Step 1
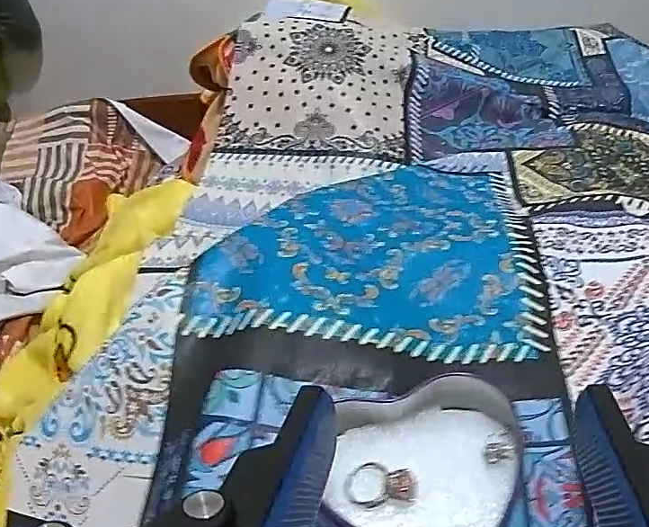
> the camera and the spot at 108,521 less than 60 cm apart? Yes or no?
Yes.
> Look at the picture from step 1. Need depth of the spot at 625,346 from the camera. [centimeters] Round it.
Around 29 cm.
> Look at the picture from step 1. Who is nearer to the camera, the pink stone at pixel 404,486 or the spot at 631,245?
The pink stone at pixel 404,486 is closer to the camera.
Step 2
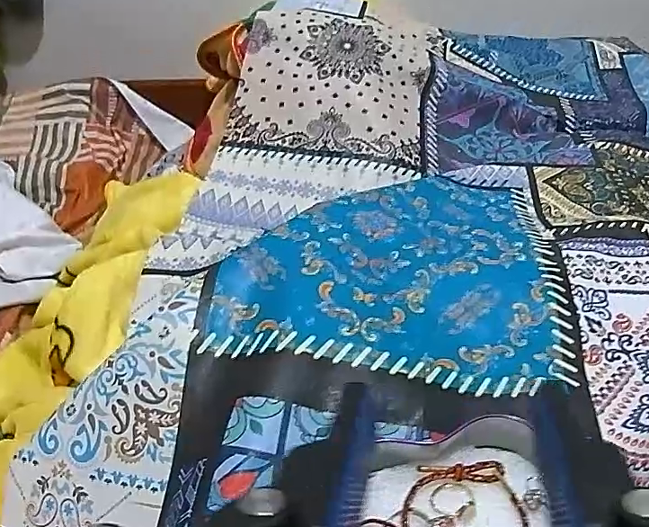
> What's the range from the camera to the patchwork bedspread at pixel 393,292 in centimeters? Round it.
I'd estimate 34 cm.
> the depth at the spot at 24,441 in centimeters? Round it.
The depth is 29 cm.
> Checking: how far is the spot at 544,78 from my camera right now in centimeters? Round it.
Close to 75 cm.
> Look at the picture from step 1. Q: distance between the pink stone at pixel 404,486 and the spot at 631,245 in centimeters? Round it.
That's roughly 26 cm.
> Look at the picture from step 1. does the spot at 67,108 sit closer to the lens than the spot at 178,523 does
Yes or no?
No.
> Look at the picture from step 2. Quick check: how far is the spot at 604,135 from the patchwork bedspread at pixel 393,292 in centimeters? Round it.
roughly 47 cm
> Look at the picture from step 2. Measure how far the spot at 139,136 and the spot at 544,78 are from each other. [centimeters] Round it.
Roughly 68 cm in a straight line.
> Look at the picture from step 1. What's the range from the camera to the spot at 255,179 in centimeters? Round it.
Maybe 59 cm.
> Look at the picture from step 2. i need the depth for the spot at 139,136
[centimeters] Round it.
It's about 91 cm away.
